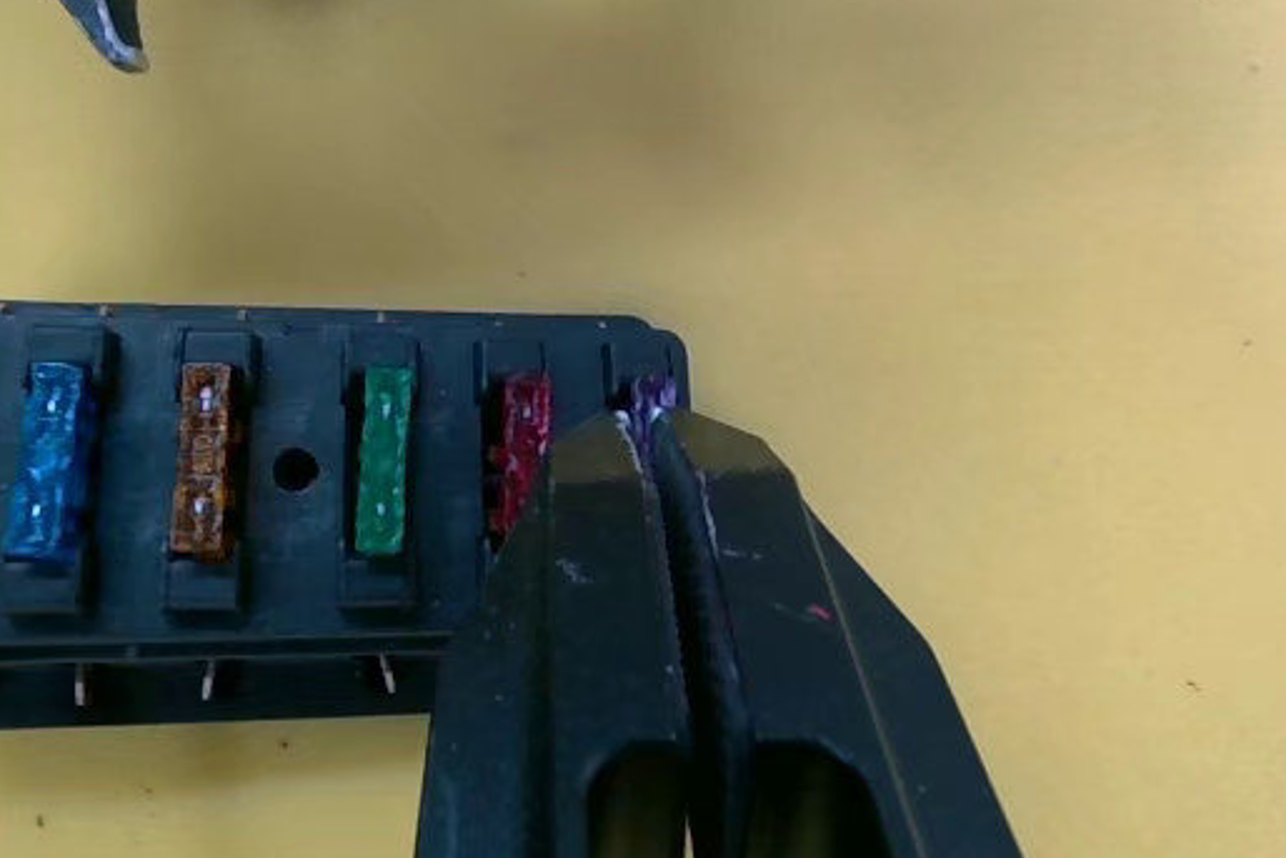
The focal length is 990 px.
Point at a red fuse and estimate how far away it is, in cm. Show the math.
Pixel: (208, 423)
Edge pixels: (201, 558), (214, 364)
Size in pixels = sqrt((214 - 201)^2 + (558 - 364)^2) = 194 px
Real size: about 2.1 cm
Distance = focal length * real size / size in pixels = 990 * 2.1 / 194 = 10.7 cm
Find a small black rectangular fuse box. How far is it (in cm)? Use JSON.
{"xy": [91, 514], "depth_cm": 10.7}
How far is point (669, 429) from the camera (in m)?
0.088
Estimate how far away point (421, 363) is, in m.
0.119
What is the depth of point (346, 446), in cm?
11.4
